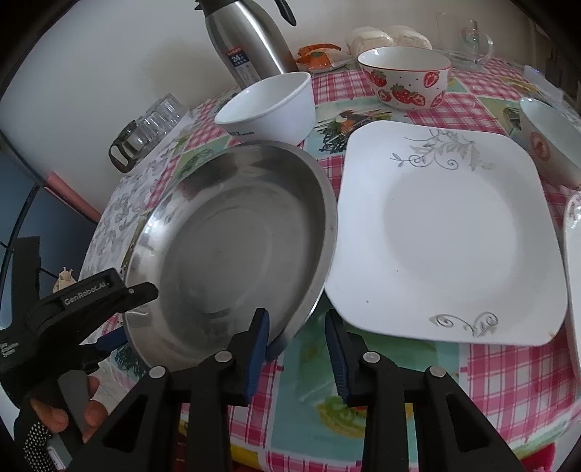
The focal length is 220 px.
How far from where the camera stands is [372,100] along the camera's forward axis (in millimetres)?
225

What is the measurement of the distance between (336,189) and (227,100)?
1.421ft

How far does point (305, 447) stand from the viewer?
0.101 metres

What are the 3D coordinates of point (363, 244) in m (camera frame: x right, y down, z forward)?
(0.043, -0.007, 0.133)

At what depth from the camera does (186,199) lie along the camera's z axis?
0.237 m

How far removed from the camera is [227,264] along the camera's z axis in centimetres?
18.9

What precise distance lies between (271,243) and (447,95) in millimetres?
302

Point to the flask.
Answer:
(247, 40)

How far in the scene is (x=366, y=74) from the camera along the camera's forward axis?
17.4 cm

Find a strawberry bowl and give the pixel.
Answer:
(406, 77)

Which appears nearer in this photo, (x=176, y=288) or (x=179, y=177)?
(x=176, y=288)

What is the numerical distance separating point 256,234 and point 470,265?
6.60 inches

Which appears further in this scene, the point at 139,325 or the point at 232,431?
the point at 139,325

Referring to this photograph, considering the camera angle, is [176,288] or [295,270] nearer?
[295,270]

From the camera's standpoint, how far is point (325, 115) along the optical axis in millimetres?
240

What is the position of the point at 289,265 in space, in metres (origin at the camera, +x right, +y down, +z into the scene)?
(-0.004, 0.007, 0.164)

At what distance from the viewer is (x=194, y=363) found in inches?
5.86

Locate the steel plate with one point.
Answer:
[232, 236]

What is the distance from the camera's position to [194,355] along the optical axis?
156 millimetres

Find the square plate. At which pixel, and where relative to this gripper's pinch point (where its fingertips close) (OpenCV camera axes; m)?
[446,232], offset (0.102, -0.053, -0.004)

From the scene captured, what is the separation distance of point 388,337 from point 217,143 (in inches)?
13.75

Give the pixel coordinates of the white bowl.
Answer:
(268, 105)
